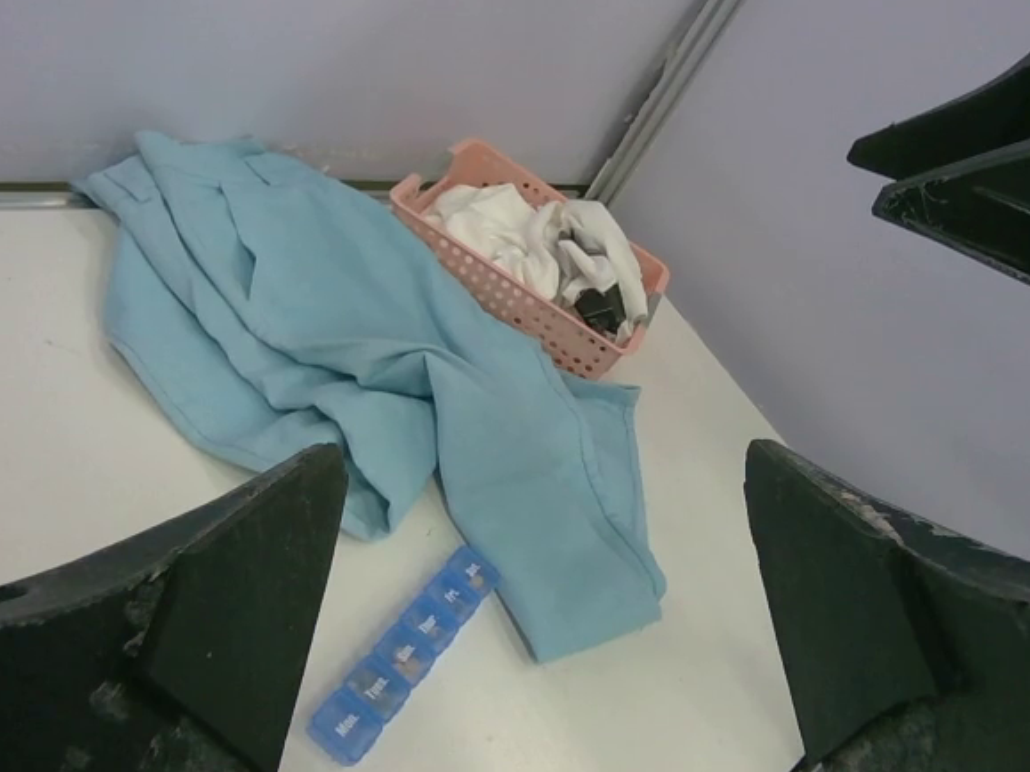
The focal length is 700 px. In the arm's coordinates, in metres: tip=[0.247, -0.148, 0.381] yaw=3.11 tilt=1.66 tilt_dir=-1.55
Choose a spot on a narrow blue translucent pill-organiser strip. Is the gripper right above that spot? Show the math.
Narrow blue translucent pill-organiser strip: at (349, 719)
Going straight down, the gripper lands: below the picture
Offset right in the picture ~ 0.036 m
Offset up in the picture ~ 0.056 m
Picture right, in the arm's axes = (cos(yaw), sin(yaw)) = (cos(3.11), sin(3.11)) = (-1.000, 0.032)
Picture up, in the arm's axes = (-sin(yaw), cos(yaw)) = (-0.032, -1.000)
Move = offset right * picture right + offset up * picture up = 0.036 * (-1.000, 0.032) + 0.056 * (-0.032, -1.000) = (-0.038, -0.055) m
Target = tip + move = (0.247, -0.148) + (-0.038, -0.055) = (0.209, -0.203) m
Length of the move = sqrt((-0.038)**2 + (-0.055)**2) = 0.067 m
Lined up (within 0.02 m)? 0.067 >= 0.02, so no
